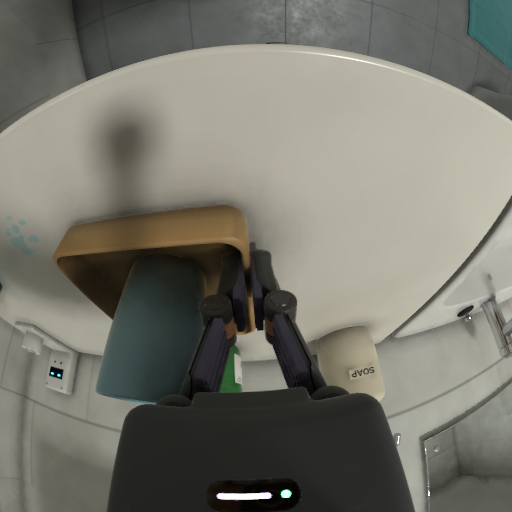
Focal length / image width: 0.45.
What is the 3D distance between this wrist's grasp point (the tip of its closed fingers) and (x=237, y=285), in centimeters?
2.4

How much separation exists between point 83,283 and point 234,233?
126 millimetres

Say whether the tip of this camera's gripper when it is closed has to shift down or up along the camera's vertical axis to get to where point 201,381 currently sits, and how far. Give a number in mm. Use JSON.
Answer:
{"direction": "down", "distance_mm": 29}

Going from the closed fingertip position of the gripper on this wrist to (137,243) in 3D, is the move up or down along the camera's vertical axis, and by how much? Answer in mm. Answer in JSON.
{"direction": "up", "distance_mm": 21}

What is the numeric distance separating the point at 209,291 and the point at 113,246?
99mm

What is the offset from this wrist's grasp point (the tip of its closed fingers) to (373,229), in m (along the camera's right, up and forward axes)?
(0.089, 0.033, 0.015)

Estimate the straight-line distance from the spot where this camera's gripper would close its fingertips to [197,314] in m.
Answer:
0.039

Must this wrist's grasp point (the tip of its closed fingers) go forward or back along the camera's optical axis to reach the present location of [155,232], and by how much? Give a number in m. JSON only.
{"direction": "back", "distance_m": 0.025}

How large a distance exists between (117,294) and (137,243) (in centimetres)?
11.2

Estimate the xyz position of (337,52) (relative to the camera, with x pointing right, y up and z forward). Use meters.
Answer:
(0.034, 0.085, 0.066)

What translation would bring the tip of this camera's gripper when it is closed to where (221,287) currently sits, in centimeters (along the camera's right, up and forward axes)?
(-1.2, -0.1, -2.4)

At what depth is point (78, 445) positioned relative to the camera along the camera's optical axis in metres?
0.263

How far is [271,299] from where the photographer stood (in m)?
0.100

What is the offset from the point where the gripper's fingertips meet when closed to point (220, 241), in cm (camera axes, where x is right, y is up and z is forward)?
(-1.2, 2.1, -2.8)

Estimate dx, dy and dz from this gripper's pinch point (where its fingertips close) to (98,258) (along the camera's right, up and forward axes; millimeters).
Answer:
(-116, 12, 14)

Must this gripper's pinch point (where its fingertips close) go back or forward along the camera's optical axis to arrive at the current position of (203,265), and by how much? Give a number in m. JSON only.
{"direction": "forward", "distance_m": 0.028}

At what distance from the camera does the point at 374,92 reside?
0.078 metres

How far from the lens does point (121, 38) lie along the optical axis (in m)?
0.470

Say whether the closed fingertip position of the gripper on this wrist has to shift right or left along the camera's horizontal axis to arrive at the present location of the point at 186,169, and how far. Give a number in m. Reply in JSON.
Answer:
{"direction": "left", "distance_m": 0.030}

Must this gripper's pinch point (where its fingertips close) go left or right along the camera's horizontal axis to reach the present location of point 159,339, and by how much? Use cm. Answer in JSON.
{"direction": "left", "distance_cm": 4.6}
